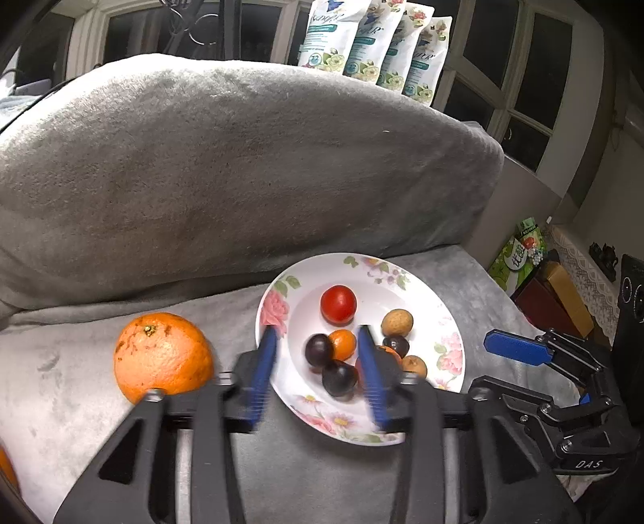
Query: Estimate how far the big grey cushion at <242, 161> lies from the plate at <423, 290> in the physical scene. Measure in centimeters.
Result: 20.1 centimeters.
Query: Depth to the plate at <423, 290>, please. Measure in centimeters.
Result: 23.4 centimeters.
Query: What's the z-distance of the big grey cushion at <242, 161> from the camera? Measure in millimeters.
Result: 144 millimeters.
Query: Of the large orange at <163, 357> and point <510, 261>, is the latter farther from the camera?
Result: Yes.
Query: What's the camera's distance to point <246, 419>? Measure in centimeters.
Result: 6.8 centimeters.
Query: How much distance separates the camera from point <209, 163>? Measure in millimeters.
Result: 132 millimeters.
